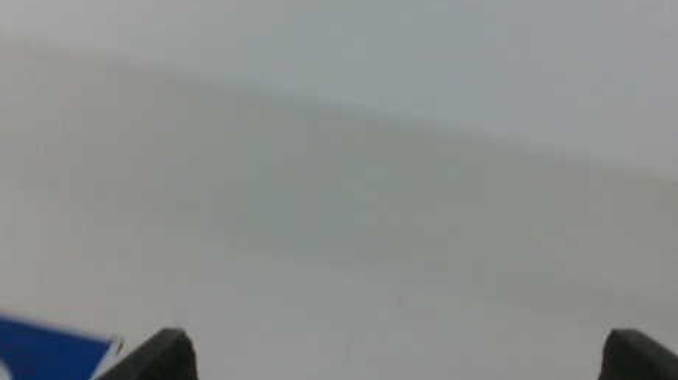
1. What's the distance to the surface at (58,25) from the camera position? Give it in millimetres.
640
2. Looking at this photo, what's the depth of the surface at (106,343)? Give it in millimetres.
409
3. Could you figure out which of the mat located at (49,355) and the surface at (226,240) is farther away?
surface at (226,240)
